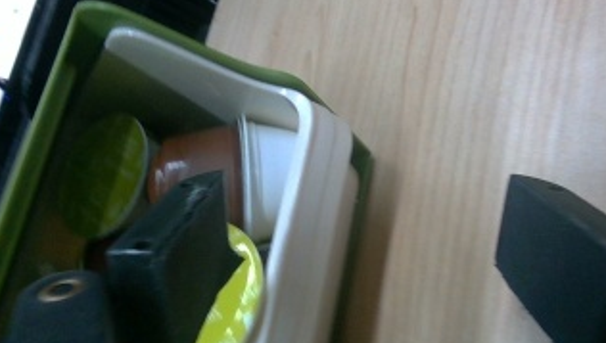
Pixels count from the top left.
[request] Which sits in front relative to the camera, the white tray wall at [302, 246] or the brown capsule at [198, 154]?
[reply] white tray wall
[request] Tell me which of the yellow-lidded capsule at [231, 326] and the point at [271, 91] is more distant from the lens.
[reply] point at [271, 91]
[request] What's the distance from my viewpoint to the point at [294, 244] (metres)?
[reply] 0.128
[request] the depth at the point at [131, 294] (metres)?
[reply] 0.068
[request] Depth of the point at [275, 106] from the viewer (metres)?
[reply] 0.153
[request] What depth would a depth sensor at the camera report for the point at [453, 250] (metres)?
[reply] 0.148
[request] Work out how far the point at [499, 150] is from the camera's viewpoint. Report lengths in metres.
[reply] 0.146
[request] Estimate depth: the point at [248, 39]. Report lengths in metres.
[reply] 0.393
